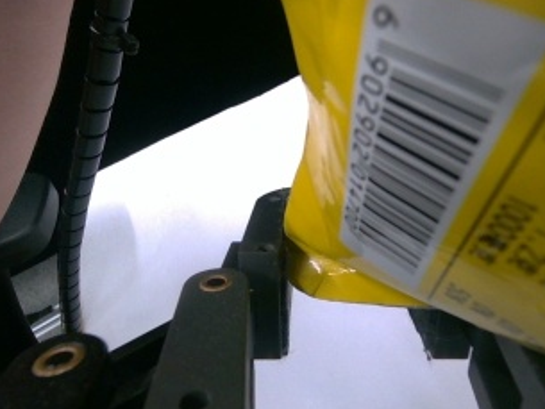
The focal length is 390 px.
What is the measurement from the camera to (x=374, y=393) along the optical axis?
18.3cm

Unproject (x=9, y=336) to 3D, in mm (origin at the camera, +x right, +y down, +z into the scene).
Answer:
(-184, 93, 293)

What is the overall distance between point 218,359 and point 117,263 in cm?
27.6

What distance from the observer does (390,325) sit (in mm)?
203

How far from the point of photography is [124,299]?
0.917 feet

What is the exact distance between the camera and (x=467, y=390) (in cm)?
16.9

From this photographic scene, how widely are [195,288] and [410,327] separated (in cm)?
16.2

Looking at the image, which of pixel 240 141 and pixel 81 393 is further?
pixel 240 141

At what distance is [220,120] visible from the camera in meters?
0.414

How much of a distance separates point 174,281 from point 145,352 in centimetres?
21.3

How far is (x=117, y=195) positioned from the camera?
37.5 cm

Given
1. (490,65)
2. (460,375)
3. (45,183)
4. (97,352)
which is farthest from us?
(45,183)

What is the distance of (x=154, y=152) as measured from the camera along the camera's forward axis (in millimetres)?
408

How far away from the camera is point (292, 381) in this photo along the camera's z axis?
0.201m

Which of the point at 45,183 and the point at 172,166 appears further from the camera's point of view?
the point at 172,166

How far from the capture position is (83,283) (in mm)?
305

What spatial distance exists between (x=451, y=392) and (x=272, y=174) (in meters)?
0.208

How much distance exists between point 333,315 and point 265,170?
0.151 meters

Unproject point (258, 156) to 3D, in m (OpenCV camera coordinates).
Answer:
(-0.012, -0.043, 0.351)

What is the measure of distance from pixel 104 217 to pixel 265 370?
21.8 centimetres

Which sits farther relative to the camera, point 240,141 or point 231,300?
point 240,141

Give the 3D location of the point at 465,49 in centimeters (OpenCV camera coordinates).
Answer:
(1.9, -1.6, 3.7)

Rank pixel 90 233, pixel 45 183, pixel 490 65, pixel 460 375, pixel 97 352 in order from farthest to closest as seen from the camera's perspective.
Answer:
pixel 90 233 → pixel 45 183 → pixel 460 375 → pixel 97 352 → pixel 490 65
